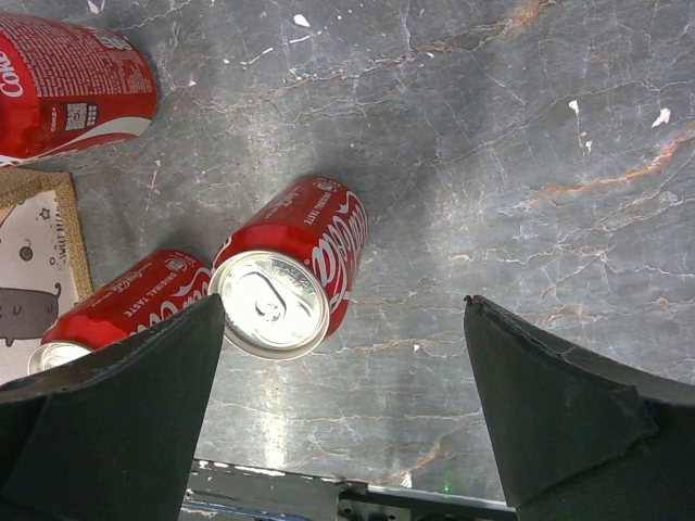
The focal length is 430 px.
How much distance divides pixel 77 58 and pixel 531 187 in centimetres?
25.2

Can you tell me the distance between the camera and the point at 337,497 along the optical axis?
1.284 feet

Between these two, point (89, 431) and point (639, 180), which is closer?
point (89, 431)

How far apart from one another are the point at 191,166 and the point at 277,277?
14.8 cm

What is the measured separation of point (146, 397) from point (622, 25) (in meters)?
0.272

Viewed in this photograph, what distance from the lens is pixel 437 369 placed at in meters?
0.320

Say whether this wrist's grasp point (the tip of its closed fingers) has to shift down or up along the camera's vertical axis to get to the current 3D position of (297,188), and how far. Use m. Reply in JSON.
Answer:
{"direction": "up", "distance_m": 0.058}

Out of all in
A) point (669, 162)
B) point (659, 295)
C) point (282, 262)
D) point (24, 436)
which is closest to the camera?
point (24, 436)

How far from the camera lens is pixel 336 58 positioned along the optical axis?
243 millimetres

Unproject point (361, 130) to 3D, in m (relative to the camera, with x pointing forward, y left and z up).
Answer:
(0.257, -0.008, 0.080)

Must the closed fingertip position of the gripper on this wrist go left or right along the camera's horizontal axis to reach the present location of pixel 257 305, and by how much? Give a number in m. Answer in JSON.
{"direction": "left", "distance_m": 0.037}

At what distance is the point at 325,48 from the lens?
0.241 metres

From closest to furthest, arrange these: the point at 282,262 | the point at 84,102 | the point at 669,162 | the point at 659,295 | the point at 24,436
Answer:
the point at 24,436
the point at 282,262
the point at 84,102
the point at 669,162
the point at 659,295

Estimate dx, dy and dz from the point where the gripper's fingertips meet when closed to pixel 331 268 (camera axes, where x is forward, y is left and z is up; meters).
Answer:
(0.032, 0.005, 0.014)

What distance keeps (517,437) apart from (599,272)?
0.212 meters

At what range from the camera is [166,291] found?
10.16 inches

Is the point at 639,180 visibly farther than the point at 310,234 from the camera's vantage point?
Yes

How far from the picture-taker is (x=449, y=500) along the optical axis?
375mm

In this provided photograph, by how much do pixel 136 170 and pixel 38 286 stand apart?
0.103 meters

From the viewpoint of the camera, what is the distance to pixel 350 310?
0.310 m

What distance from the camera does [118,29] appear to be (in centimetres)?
25.2

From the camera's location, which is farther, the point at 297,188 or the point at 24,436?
the point at 297,188

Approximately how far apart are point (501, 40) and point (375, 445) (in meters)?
0.312

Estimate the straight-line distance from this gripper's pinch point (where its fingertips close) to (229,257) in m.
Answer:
0.056

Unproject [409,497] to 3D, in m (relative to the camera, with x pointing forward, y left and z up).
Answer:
(0.379, -0.057, -0.213)

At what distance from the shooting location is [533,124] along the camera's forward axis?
0.243 m

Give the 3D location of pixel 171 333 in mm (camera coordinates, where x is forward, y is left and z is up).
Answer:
(109, 46, -19)
